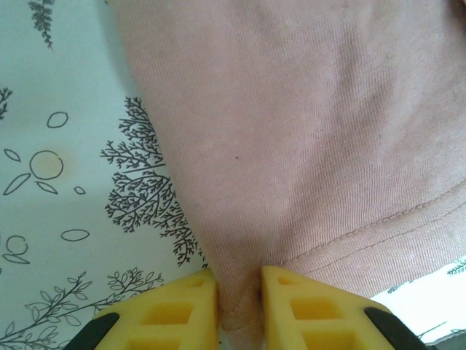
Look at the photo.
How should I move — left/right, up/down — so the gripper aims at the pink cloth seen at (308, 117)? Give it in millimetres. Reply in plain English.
The end effector points straight at the pink cloth seen at (308, 117) after shifting 22 millimeters right and 48 millimeters up.

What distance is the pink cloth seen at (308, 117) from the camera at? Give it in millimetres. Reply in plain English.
In this image, the depth of the pink cloth seen at (308, 117) is roughly 93 millimeters.

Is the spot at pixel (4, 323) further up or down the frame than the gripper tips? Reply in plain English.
The spot at pixel (4, 323) is further down in the frame.

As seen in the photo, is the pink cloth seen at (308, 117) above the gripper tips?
Yes.

